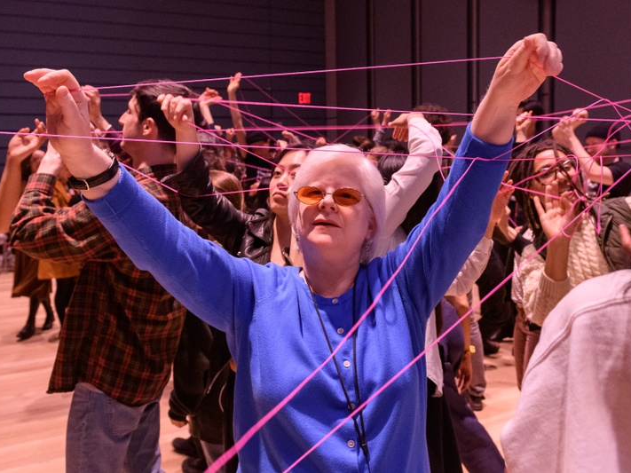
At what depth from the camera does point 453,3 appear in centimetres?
763

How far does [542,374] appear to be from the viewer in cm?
70

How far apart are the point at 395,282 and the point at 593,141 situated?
10.5ft

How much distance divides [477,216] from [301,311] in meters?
0.38

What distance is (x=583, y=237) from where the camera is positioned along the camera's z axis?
80.3 inches

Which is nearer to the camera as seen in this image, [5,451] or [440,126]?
[440,126]

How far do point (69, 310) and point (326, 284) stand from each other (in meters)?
1.00

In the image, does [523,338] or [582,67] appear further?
[582,67]

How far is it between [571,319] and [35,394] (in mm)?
3971

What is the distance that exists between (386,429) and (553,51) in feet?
2.28

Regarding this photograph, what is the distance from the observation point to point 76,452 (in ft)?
6.19

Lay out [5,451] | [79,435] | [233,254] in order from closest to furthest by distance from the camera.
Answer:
[79,435] < [233,254] < [5,451]

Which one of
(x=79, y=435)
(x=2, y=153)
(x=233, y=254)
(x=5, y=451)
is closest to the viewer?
(x=79, y=435)

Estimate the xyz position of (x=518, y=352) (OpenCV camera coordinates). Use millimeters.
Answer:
(822, 470, 2599)

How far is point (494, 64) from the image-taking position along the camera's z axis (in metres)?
7.18

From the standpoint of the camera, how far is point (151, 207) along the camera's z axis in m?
1.14

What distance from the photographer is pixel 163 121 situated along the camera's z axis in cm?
203

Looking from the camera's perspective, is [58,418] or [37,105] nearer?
[58,418]

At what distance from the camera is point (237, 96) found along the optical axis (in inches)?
355

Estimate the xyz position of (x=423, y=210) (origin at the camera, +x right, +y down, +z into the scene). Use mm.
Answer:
(370, -88, 2199)

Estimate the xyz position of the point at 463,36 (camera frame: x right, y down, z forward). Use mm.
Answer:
(1724, -2322, 7475)

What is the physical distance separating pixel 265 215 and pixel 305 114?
8015 millimetres

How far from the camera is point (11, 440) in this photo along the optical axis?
333 centimetres
